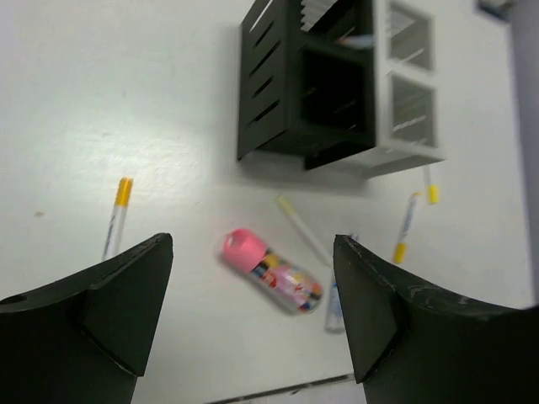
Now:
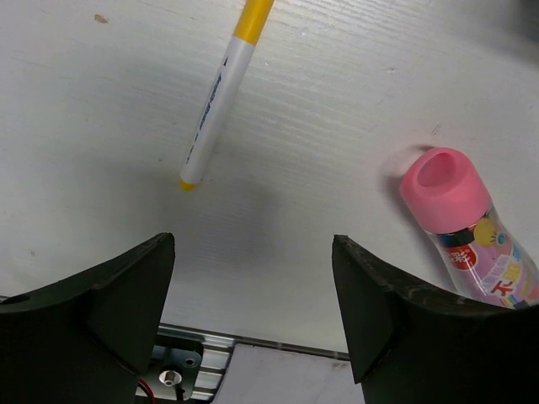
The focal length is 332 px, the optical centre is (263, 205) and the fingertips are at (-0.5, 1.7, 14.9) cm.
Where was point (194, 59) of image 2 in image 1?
[94, 224]
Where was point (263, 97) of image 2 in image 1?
[137, 230]
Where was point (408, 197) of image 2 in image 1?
[230, 257]
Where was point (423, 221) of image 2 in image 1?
[241, 267]
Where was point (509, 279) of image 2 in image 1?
[298, 281]
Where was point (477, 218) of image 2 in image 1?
[263, 254]
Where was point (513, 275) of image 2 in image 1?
[299, 279]
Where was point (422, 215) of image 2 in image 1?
[240, 264]
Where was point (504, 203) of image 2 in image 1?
[275, 245]
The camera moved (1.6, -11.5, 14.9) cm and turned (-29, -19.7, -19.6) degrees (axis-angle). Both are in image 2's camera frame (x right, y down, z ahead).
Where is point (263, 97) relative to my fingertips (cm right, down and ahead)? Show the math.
In image 1: (137, 230)
Lens distortion: small
Corrected for the turn = (137, 230) rotated by (29, 19.7, 19.6) degrees = (279, 30)
Parallax in y = 30 − 97 = -67 px
Pixels from centre = 30 − 205 = -175 px
Depth = (focal length × move down − pixels from centre × move ahead) / parallax = (332 × (-11.5) − (-175) × 14.9) / (-67) = (-3818 − (-2607.5)) / (-67) = -1210.5 / (-67) = 18.1 cm
Right of the camera = (x − centre x) × depth / focal length = (263 − 263) × 18.1 / 332 = 0.0 cm
Down from the camera = (y − centre y) × depth / focal length = (97 − 205) × 18.1 / 332 = -5.9 cm
Offset = (right, down, depth) − fingertips = (0.0, -5.9, 18.1) − (-0.5, 1.7, 14.9) = (0.5, -7.6, 3.2) cm
Would closing now pinch that exact spot? no
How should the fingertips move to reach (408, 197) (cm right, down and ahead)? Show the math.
In image 1: (230, 257)
Lens distortion: small
Corrected for the turn = (230, 257) rotated by (29, 19.7, 19.6) degrees = (362, 90)
Parallax in y = 90 − 197 = -107 px
Pixels from centre = 90 − 205 = -115 px
Depth = (focal length × move down − pixels from centre × move ahead) / parallax = (332 × (-11.5) − (-115) × 14.9) / (-107) = (-3818 − (-1713.5)) / (-107) = -2104.5 / (-107) = 19.7 cm
Right of the camera = (x − centre x) × depth / focal length = (408 − 263) × 19.7 / 332 = 8.6 cm
Down from the camera = (y − centre y) × depth / focal length = (197 − 205) × 19.7 / 332 = -0.5 cm
Offset = (right, down, depth) − fingertips = (8.6, -0.5, 19.7) − (-0.5, 1.7, 14.9) = (9.1, -2.2, 4.8) cm
Would closing now pinch that exact spot? no
